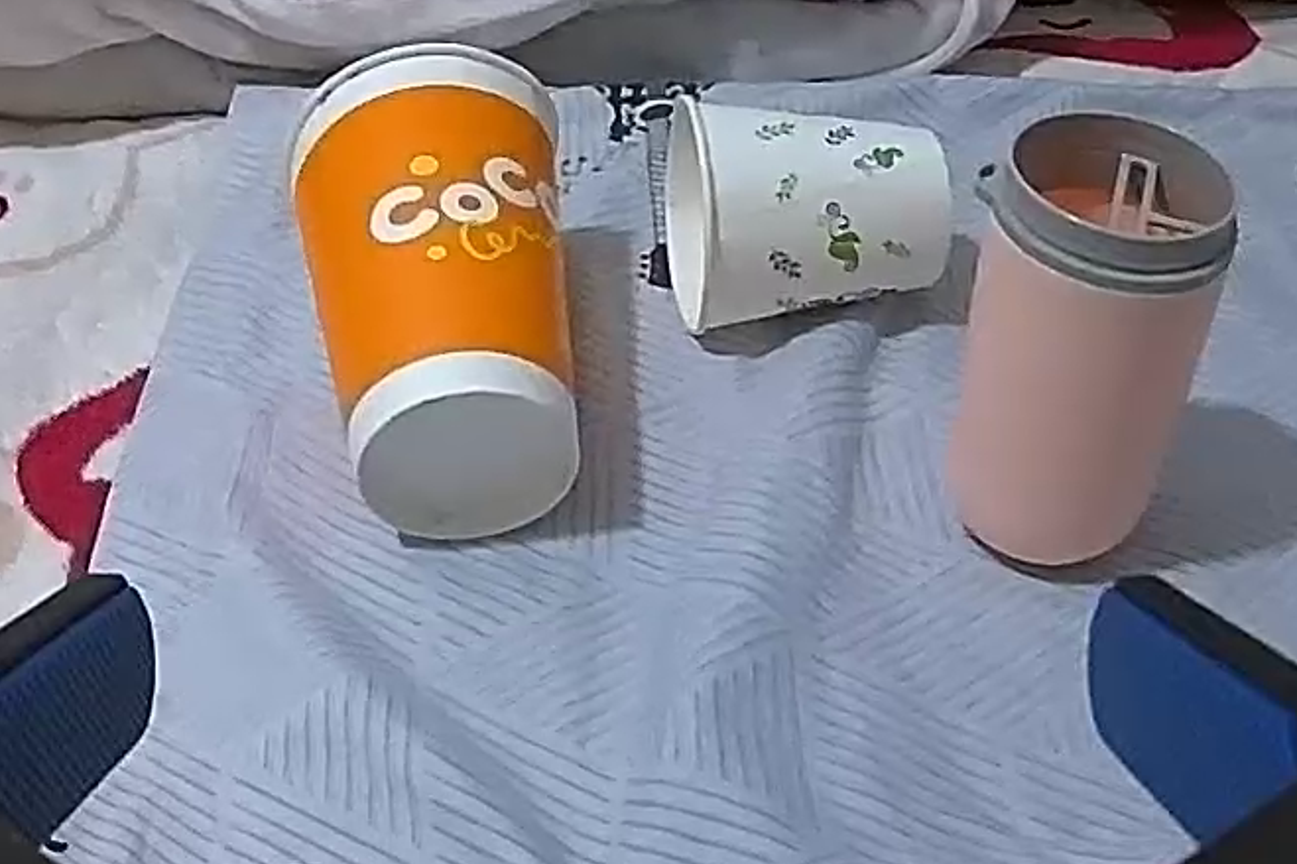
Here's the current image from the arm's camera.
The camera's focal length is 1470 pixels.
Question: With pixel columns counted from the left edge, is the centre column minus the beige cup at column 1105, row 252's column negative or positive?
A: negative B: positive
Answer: A: negative

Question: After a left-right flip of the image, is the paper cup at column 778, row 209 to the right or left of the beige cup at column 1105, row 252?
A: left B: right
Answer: B: right

